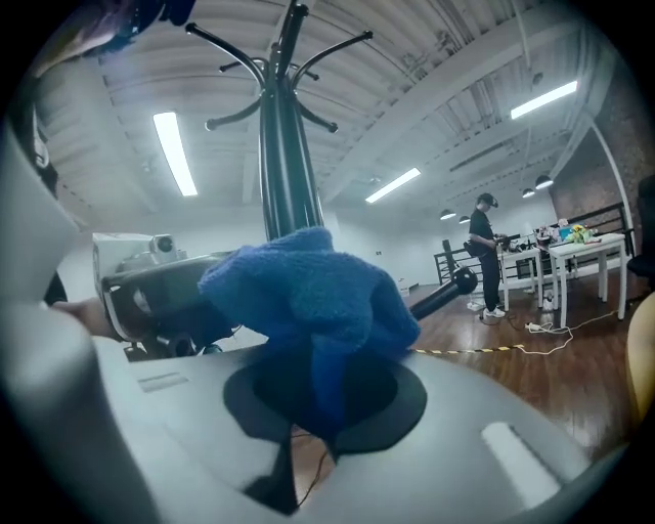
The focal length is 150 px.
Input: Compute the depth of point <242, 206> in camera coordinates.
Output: 260.2 cm
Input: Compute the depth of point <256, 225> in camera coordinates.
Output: 270.4 cm
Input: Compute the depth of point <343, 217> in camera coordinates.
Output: 381.4 cm
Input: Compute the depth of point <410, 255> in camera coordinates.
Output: 484.1 cm
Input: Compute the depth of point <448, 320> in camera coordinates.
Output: 190.5 cm
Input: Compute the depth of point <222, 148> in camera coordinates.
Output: 160.4 cm
